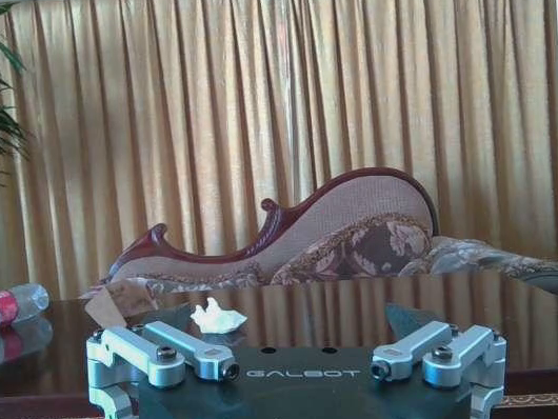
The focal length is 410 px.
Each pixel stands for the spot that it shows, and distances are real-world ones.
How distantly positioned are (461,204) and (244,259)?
1.45 m

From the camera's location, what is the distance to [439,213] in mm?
2591

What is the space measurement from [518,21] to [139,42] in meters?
2.34

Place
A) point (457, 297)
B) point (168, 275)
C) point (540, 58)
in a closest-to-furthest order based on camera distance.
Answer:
point (457, 297) < point (168, 275) < point (540, 58)

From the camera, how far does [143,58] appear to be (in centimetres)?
258.6

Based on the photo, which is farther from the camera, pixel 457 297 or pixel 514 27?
pixel 514 27

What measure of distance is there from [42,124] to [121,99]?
543 mm

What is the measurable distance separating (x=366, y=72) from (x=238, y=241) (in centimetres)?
132.8

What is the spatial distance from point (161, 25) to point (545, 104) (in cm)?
240.1

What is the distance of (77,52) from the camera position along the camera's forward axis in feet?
8.50

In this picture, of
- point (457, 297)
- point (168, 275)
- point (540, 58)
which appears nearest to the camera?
point (457, 297)

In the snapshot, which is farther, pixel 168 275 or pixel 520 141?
pixel 520 141

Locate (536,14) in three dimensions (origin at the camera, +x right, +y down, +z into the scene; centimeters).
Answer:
(154.8, -117.7, 252.1)

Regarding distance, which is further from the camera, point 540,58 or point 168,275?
point 540,58

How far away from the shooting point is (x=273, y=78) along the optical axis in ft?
8.39

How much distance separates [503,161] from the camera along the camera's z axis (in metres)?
2.58

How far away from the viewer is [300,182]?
2.57m

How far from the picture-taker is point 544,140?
2528mm

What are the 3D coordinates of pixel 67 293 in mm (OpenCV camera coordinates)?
(-1367, 543, 2616)

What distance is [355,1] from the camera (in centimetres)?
257.0

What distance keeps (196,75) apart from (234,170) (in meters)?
0.64

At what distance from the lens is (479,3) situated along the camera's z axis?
8.344ft

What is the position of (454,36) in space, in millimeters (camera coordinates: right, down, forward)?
(1073, -1062, 2555)
